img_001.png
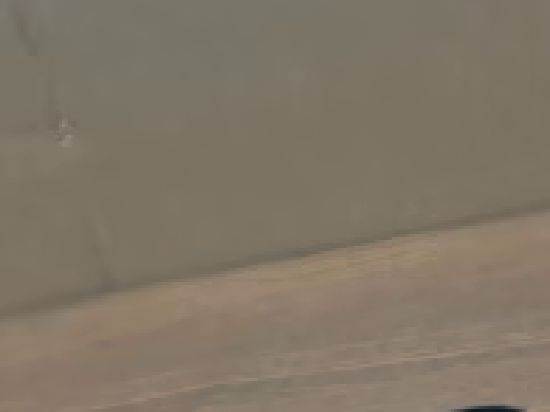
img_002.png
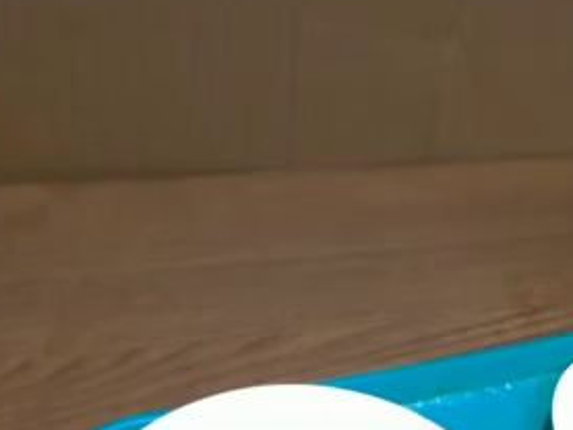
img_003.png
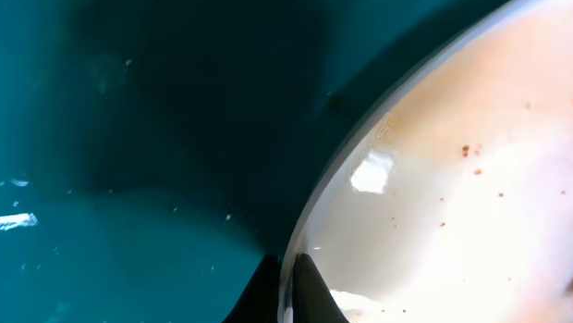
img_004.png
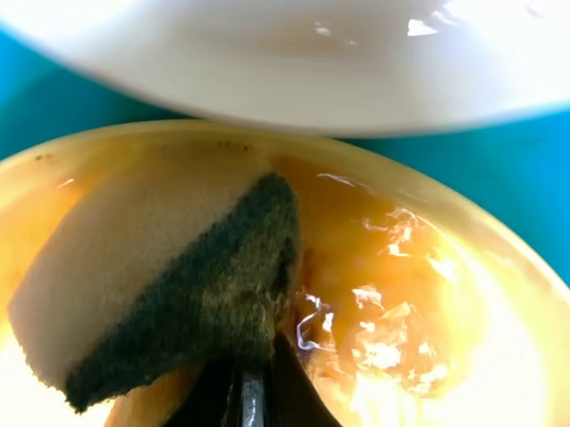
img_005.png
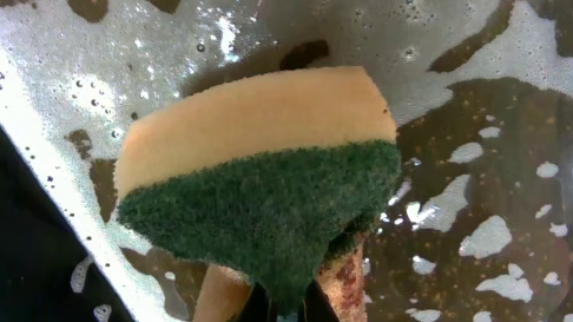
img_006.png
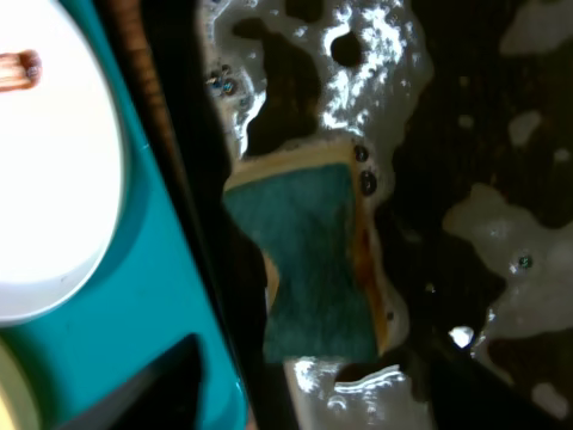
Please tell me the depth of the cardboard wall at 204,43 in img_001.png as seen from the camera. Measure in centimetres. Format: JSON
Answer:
{"answer_cm": 58.2}
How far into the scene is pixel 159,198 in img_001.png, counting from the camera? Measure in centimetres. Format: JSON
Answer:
{"answer_cm": 62.4}
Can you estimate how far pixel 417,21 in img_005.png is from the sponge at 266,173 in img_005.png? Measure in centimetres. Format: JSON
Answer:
{"answer_cm": 6.1}
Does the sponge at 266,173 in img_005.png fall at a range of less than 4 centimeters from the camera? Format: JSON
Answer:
{"answer": false}
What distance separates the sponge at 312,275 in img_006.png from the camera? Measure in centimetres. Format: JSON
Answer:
{"answer_cm": 16.8}
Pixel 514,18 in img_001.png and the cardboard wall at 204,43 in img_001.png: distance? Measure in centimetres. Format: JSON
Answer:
{"answer_cm": 19.0}
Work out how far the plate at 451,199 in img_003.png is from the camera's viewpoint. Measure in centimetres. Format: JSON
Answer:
{"answer_cm": 9.6}
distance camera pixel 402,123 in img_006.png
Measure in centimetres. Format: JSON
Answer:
{"answer_cm": 16.5}
